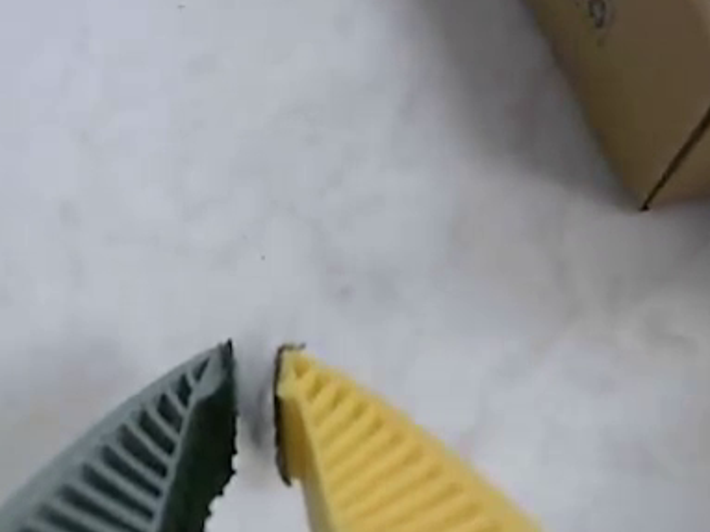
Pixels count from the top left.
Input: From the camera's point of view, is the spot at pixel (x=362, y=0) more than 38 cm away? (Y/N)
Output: N
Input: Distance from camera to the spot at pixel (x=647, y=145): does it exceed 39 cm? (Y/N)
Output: N
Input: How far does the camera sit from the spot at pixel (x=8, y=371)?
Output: Around 17.3 cm
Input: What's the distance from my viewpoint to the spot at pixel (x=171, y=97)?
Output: Around 20.5 cm
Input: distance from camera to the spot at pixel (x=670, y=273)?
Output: Around 18.9 cm
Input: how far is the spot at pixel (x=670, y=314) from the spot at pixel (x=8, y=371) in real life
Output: Around 14.0 cm
